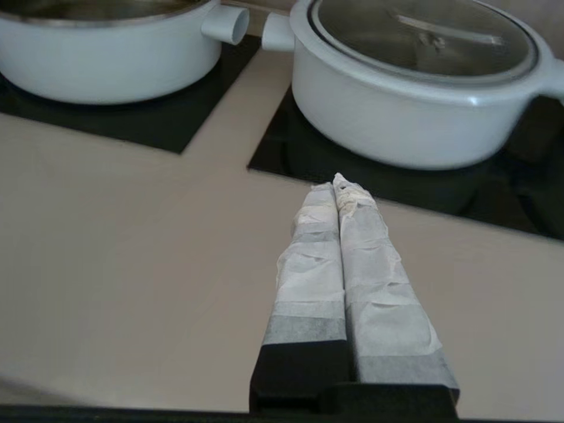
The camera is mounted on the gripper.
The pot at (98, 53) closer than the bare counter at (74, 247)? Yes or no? no
